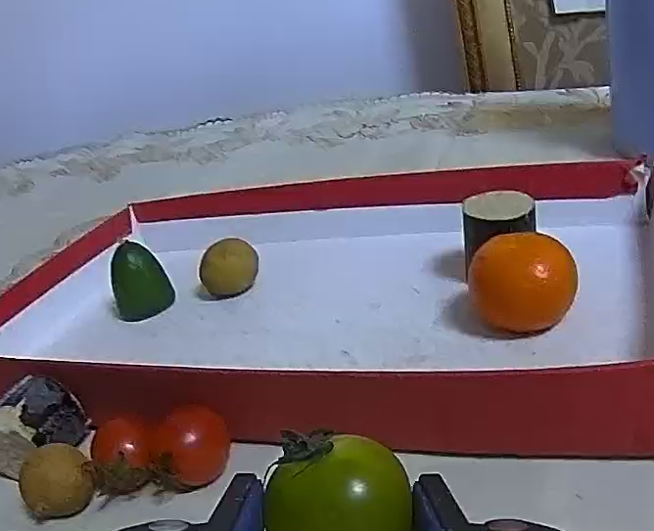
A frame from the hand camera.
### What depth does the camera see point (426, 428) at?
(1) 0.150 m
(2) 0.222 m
(2)

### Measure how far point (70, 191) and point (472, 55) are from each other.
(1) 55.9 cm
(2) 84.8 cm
(1)

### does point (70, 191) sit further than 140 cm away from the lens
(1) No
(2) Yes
(1)

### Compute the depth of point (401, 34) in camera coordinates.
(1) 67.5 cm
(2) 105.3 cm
(2)

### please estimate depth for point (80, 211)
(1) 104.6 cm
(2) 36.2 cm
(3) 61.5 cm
(3)

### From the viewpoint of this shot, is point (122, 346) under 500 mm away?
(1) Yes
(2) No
(1)

